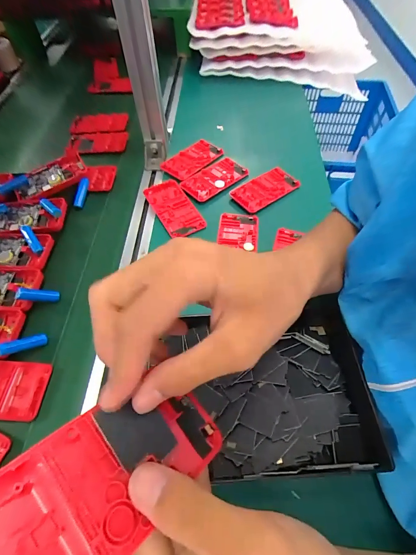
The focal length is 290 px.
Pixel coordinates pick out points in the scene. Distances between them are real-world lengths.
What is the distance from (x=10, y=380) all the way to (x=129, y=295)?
0.277 m

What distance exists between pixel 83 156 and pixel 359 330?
1.837ft

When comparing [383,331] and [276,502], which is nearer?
[383,331]

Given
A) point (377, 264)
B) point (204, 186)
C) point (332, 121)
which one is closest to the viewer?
point (377, 264)

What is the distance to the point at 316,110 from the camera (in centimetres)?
150.3

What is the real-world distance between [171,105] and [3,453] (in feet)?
2.839

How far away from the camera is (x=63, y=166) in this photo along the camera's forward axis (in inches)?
20.25

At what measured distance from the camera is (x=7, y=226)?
18.19 inches

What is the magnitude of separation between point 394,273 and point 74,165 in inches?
20.16

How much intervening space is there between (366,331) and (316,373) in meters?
0.073

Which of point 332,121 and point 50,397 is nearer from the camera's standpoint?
point 50,397

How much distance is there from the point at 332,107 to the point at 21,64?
137.9cm

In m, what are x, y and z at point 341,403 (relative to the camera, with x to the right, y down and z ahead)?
(0.140, 0.132, 0.307)

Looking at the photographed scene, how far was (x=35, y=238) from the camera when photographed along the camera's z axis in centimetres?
42.9

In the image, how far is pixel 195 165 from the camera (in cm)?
54.3

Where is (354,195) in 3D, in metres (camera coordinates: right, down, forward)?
(0.158, -0.089, 0.316)

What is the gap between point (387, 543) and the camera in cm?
26.2

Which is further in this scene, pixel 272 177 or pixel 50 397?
pixel 272 177

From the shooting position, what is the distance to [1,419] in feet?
1.050

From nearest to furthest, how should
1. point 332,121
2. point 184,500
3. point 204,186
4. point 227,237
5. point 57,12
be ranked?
1. point 184,500
2. point 227,237
3. point 204,186
4. point 57,12
5. point 332,121

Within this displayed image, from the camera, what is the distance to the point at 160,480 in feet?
0.440

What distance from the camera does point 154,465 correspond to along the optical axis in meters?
0.139

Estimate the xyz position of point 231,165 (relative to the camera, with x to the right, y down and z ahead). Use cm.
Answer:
(4.4, -20.8, 54.5)
